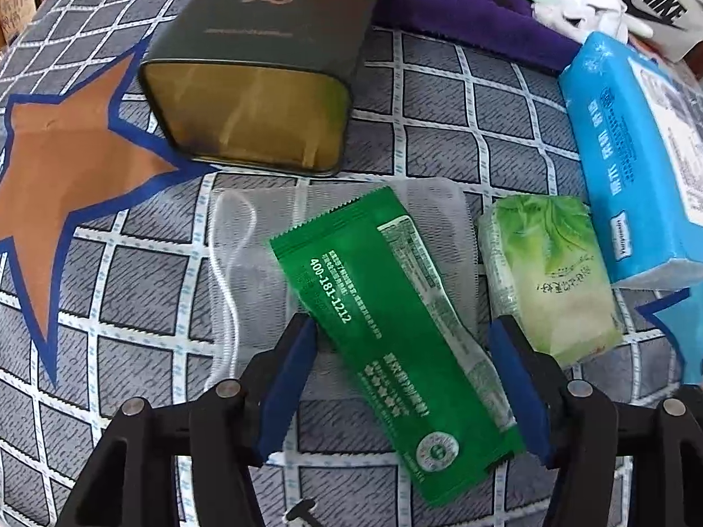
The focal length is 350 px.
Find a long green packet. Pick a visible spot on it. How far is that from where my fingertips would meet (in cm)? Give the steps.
Where the fingertips would meet: at (403, 322), depth ~ 13.1 cm
Long green packet: at (365, 270), depth ~ 12.6 cm
Forward = object depth - fingertip depth = 12.6 - 13.1 = -0.5 cm
Right of the fingertips ~ -1.4 cm
Down from the fingertips ~ -2.1 cm
Distance = sqrt(forward**2 + right**2 + down**2) = sqrt((-0.5)**2 + (-1.4)**2 + (-2.1)**2) = 2.6 cm
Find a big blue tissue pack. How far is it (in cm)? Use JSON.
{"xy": [646, 163], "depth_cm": 13.9}
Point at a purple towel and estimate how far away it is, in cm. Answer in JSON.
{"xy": [466, 0], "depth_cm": 17.5}
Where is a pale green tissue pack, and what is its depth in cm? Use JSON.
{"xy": [556, 281], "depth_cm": 13.2}
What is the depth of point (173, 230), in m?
0.12
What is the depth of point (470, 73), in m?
0.20
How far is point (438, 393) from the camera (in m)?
0.12
